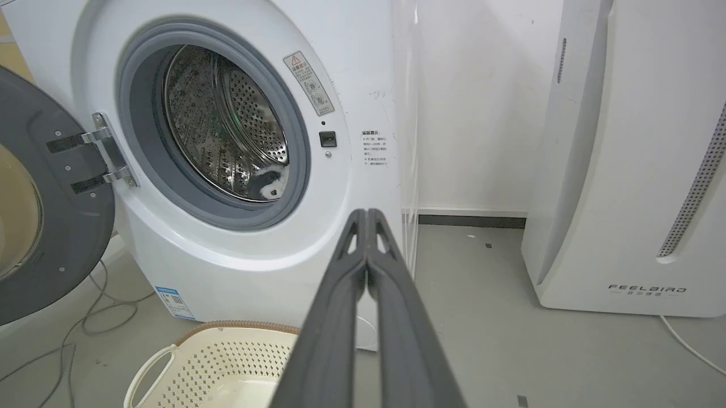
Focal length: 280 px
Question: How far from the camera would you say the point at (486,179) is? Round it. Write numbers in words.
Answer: Eighty-eight centimetres.

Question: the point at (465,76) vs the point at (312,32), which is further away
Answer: The point at (465,76).

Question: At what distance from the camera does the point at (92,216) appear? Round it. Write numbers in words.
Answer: Forty-eight centimetres.

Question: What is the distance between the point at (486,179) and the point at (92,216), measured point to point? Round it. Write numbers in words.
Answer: Ninety-seven centimetres.

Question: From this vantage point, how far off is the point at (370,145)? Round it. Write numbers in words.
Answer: Thirty-six centimetres.

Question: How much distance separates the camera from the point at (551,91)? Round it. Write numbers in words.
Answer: Fifty-six centimetres.

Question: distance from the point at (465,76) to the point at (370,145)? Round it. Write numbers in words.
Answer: Fifty-four centimetres.

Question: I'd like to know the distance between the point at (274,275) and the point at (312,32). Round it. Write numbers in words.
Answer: Forty-one centimetres.

